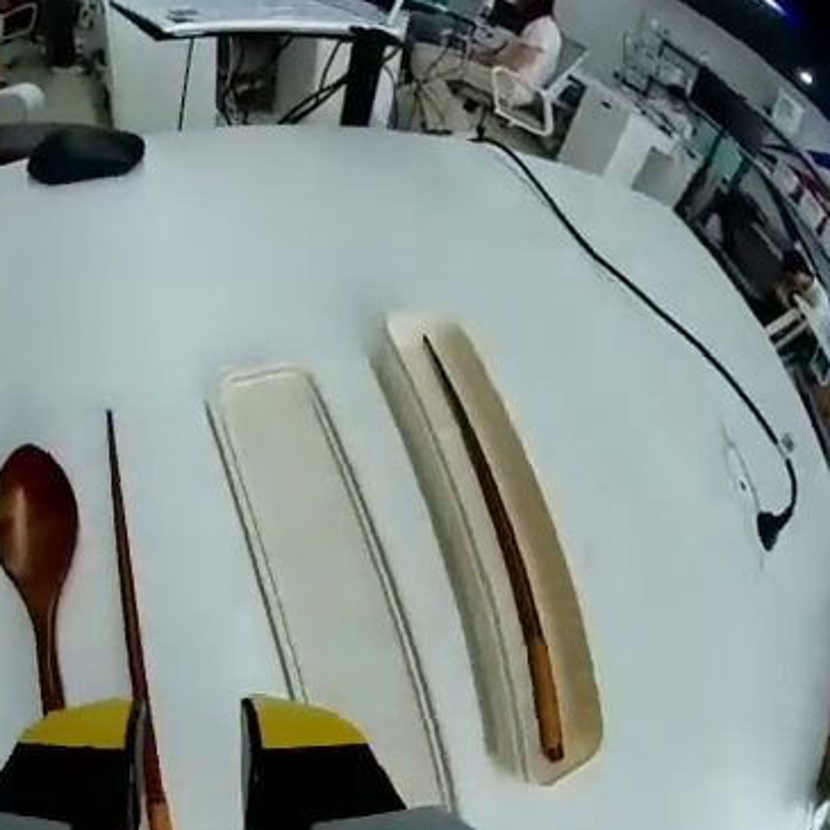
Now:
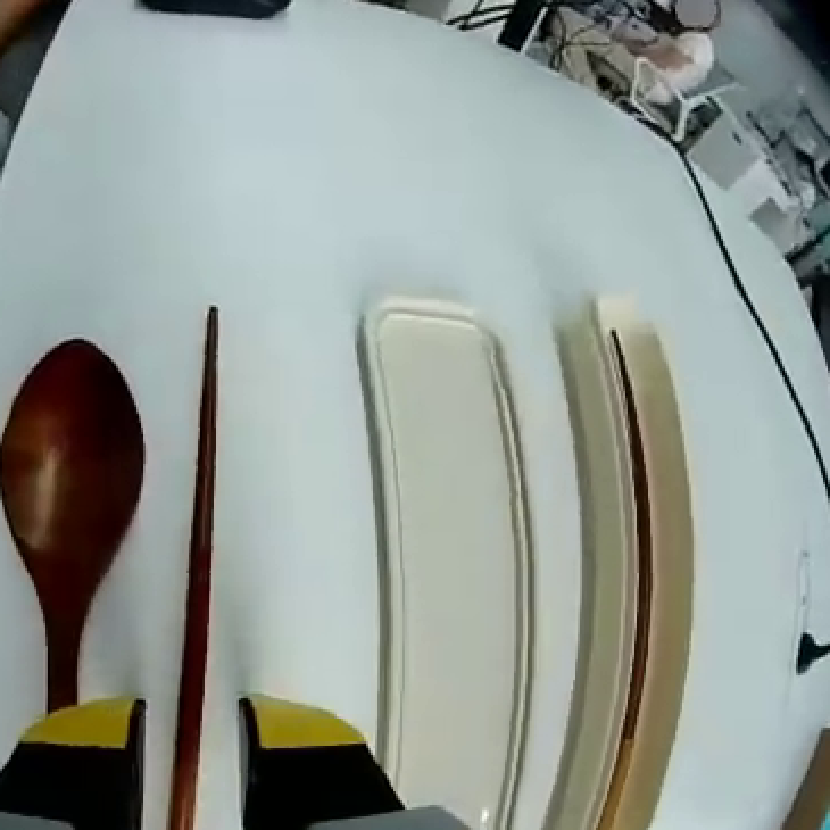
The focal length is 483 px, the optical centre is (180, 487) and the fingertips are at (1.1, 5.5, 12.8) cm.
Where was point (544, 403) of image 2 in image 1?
[364, 413]
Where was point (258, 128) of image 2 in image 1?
[126, 269]
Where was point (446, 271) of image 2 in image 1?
[276, 336]
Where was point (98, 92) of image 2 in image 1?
[13, 265]
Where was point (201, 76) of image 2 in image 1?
[82, 232]
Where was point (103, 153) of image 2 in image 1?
[23, 315]
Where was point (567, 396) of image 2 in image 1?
[387, 402]
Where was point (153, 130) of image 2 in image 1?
[54, 290]
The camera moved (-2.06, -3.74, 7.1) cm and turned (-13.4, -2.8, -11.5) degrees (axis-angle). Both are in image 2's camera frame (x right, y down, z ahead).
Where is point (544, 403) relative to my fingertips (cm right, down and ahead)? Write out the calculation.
Same point in image 1: (364, 413)
Lens distortion: too large to triangulate
Depth by eye ≈ 14.0 cm
Right of the camera ≈ 13.5 cm
Down from the camera ≈ -3.1 cm
Offset = (right, down, depth) - fingertips = (13.5, -3.1, 14.0) - (1.1, 5.5, 12.8) = (12.4, -8.6, 1.2) cm
If I closed now, would that point be between the fingertips? no
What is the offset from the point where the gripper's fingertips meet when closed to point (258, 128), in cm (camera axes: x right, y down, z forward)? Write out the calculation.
Same point in image 1: (126, 269)
Lens distortion: too large to triangulate
Depth by eye ≈ 16.5 cm
Right of the camera ≈ 3.4 cm
Down from the camera ≈ -15.6 cm
Offset = (right, down, depth) - fingertips = (3.4, -15.6, 16.5) - (1.1, 5.5, 12.8) = (2.3, -21.1, 3.7) cm
If I closed now, would that point be between the fingertips? no
